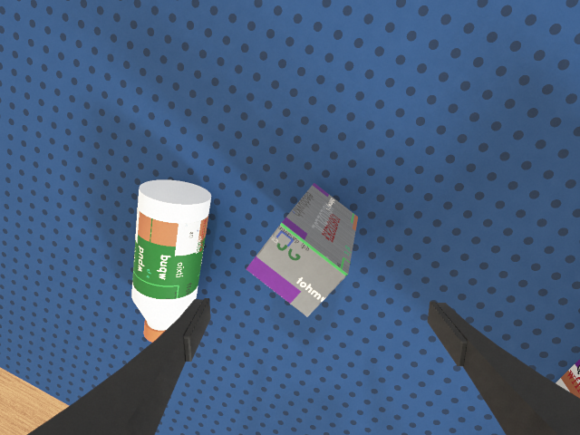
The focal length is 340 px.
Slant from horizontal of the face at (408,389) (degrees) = 0
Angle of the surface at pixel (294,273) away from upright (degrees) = 90
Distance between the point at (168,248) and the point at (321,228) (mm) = 125
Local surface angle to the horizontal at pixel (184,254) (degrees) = 53
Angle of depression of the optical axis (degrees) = 67
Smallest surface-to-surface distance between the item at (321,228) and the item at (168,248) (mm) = 60
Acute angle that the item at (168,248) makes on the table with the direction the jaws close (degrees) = 77
